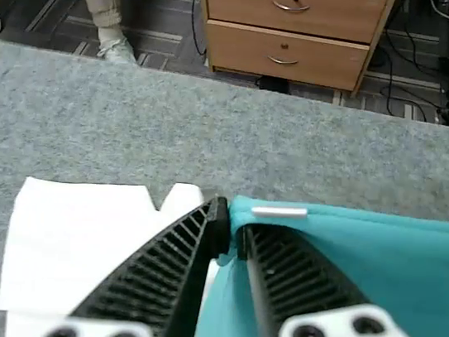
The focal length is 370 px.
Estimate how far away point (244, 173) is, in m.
0.414
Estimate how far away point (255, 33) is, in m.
1.185
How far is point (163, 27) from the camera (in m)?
1.553
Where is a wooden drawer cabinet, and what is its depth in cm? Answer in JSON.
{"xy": [295, 20], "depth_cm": 112.3}
